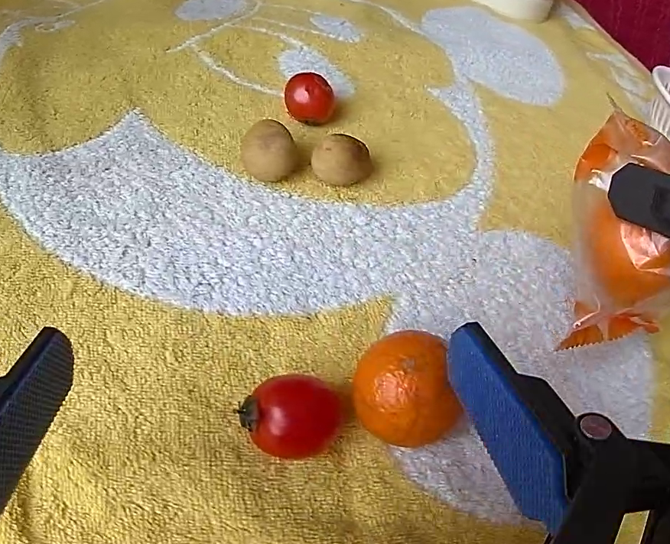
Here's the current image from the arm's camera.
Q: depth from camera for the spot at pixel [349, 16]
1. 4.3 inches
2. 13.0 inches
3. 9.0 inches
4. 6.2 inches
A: 2
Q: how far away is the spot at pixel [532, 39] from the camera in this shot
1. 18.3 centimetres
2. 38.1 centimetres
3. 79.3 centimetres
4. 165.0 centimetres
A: 2
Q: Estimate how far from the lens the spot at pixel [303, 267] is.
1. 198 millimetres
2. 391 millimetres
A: 1
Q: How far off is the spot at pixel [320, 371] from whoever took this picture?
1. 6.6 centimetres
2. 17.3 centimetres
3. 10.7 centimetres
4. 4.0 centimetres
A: 2
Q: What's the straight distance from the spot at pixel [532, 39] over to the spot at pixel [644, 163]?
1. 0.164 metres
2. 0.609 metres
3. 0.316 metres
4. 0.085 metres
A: 3
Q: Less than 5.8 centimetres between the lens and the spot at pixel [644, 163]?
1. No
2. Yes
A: 1
